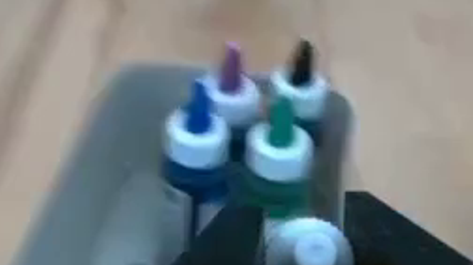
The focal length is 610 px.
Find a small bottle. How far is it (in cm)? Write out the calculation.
Location: (196, 128)
Edges: (164, 161), (226, 163)
Apparent span = √((226 - 164)² + (163 - 161)²) = 62 px
Actual span ≈ 2.9 cm
Distance = focal length × actual span / apparent span = 610 × 2.9 / 62 = 28.5 cm
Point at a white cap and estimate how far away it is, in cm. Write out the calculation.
Location: (280, 164)
Edges: (246, 152), (312, 152)
Apparent span = 312 - 246 = 66 px
Actual span ≈ 3.0 cm
Distance = focal length × actual span / apparent span = 610 × 3.0 / 66 = 27.7 cm
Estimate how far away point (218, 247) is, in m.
0.082
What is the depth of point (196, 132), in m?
0.279
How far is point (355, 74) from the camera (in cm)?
51.0
